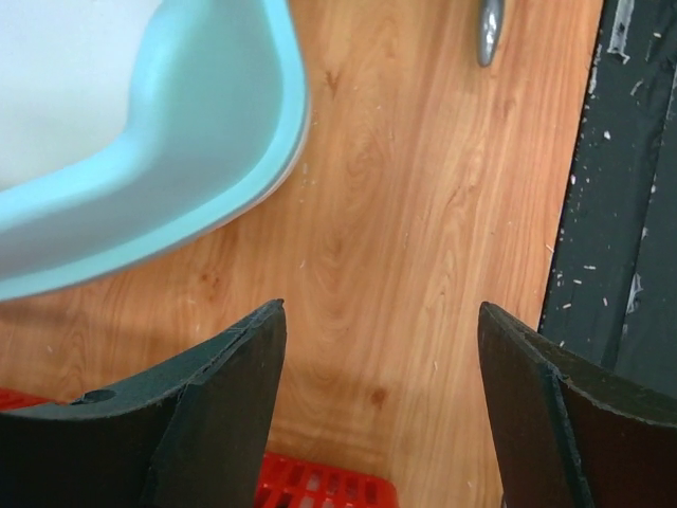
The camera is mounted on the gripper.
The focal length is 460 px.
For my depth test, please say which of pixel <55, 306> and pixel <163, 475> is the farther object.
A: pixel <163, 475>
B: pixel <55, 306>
B
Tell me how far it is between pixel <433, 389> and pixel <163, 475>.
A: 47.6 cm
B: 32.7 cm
B
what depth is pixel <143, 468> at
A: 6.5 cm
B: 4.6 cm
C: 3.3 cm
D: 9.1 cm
A
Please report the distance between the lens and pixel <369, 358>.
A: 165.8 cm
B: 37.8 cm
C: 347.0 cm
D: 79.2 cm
B
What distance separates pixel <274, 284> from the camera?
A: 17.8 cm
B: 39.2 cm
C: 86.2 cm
B
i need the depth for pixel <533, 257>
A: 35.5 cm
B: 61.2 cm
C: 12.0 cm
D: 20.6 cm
A
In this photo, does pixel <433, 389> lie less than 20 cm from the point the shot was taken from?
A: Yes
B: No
B
